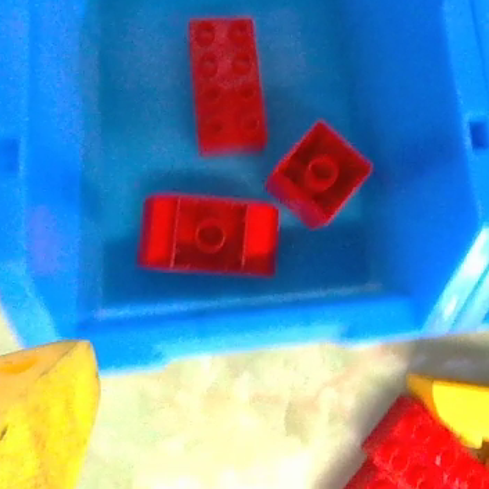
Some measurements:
**Question:** If you pull the red lego at (323, 171) toward the centre of the photo, on which side of it are you, right or left?
a. right
b. left
**Answer:** b

**Question:** Suppose another picture is butted against this photo's right edge. Is the red lego at (323, 171) nearer that shared border than the opposite edge?
a. no
b. yes
**Answer:** b

